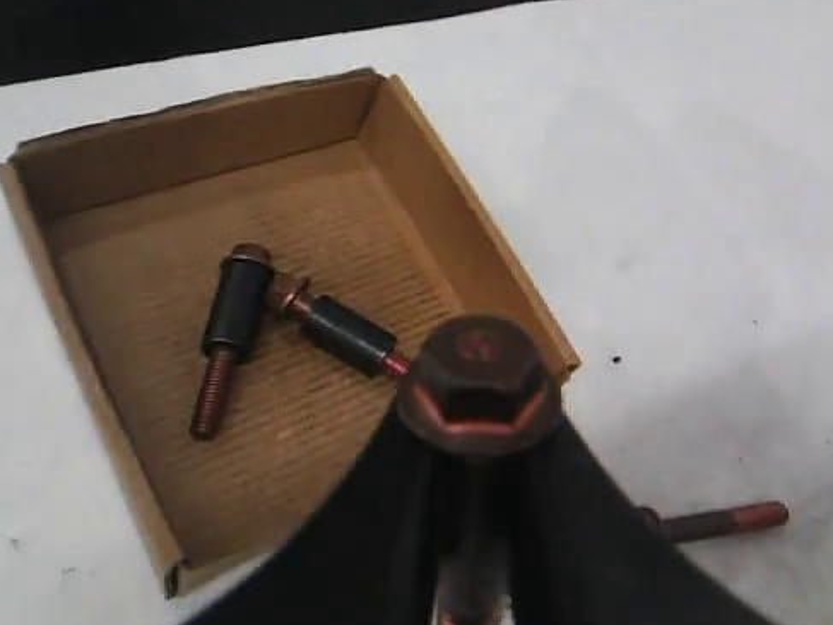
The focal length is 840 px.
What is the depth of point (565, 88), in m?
0.454
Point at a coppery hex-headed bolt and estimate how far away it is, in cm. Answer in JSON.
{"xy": [478, 394], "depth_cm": 9.5}
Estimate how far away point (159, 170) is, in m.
0.337
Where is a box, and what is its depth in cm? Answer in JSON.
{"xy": [330, 172], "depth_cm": 37.6}
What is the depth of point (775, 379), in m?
0.386
